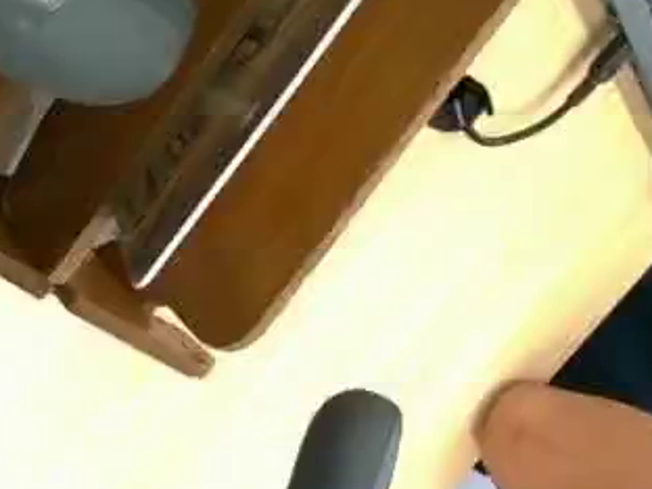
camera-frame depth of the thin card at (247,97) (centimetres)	12.9
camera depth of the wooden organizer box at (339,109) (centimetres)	16.7
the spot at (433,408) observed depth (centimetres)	51.8
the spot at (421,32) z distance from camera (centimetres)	16.4
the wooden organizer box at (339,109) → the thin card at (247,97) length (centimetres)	4.1
